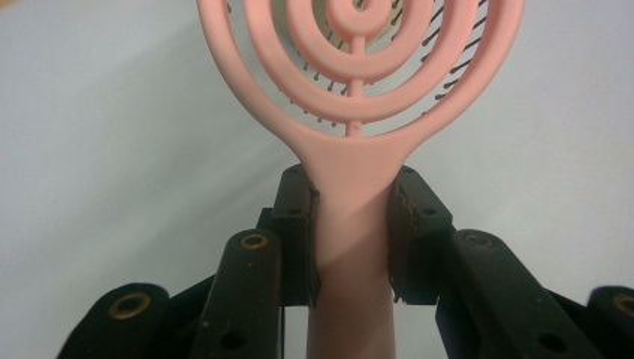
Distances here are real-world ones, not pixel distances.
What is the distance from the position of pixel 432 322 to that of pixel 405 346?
21 mm

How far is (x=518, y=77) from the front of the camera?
22.9 centimetres

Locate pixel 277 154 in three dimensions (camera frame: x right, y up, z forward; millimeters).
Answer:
(-26, 17, 214)

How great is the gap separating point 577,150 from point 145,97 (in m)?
0.296

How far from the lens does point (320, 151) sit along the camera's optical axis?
3.30 inches

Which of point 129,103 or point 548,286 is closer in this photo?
point 548,286

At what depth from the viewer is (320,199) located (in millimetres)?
88

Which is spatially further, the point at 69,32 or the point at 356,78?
the point at 69,32

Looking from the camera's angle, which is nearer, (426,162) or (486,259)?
(486,259)

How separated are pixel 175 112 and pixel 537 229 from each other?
248 millimetres

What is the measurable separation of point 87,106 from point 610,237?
0.353 meters

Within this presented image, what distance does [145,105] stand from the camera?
221 mm

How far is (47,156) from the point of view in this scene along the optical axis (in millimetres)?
211

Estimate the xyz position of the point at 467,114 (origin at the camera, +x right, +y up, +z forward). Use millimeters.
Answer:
(103, 45, 222)

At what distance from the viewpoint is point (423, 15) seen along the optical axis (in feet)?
0.258

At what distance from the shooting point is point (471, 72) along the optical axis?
0.082 meters

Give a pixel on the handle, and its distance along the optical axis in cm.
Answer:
(352, 225), 9.0 cm

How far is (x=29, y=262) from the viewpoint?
0.195 m
